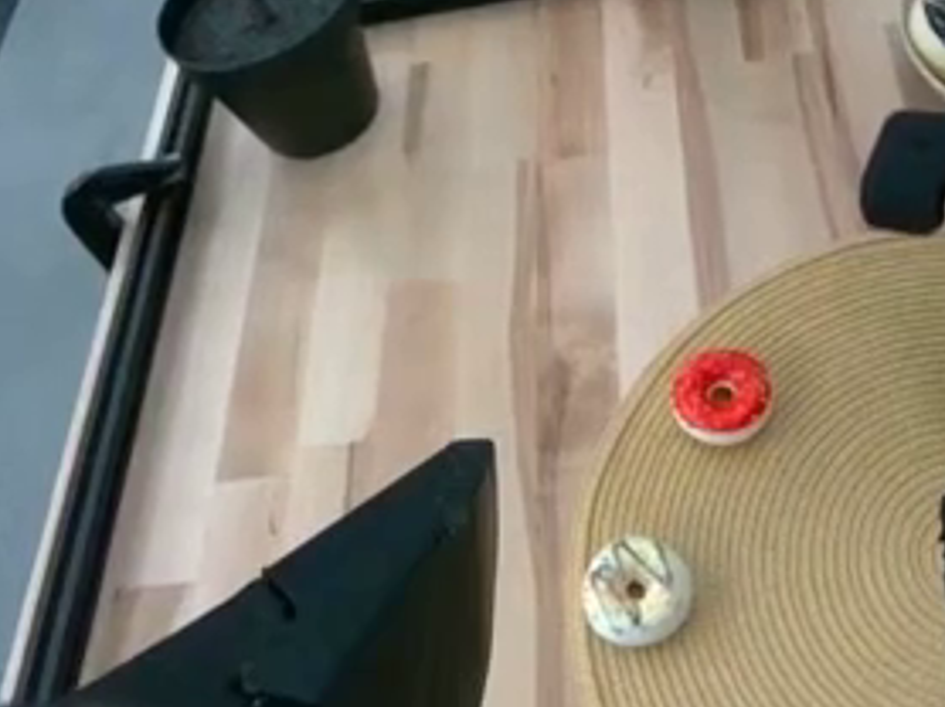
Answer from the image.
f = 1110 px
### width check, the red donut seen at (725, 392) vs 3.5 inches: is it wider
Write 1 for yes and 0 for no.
0

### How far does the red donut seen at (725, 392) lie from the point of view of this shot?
54.0 centimetres

